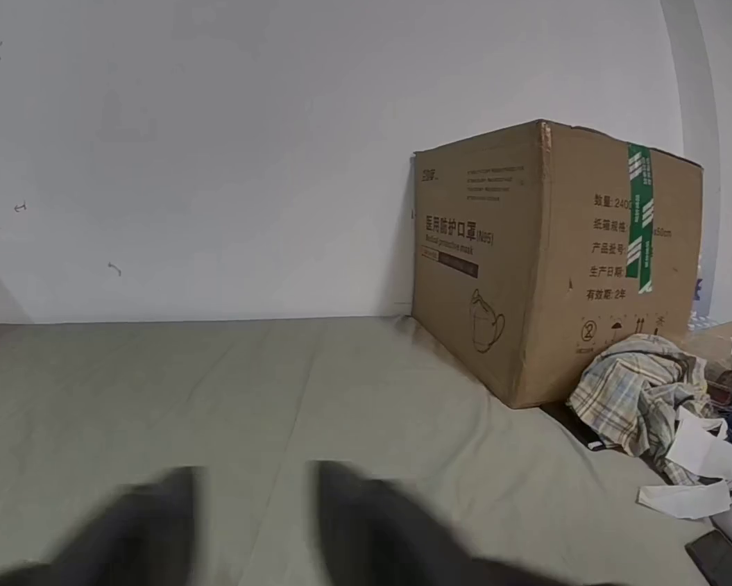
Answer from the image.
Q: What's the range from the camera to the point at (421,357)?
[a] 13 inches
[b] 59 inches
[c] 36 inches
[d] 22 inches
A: [c]
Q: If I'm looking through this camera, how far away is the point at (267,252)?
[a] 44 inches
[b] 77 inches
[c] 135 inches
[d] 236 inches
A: [a]
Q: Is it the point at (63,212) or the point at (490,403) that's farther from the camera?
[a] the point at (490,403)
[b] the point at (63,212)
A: [b]
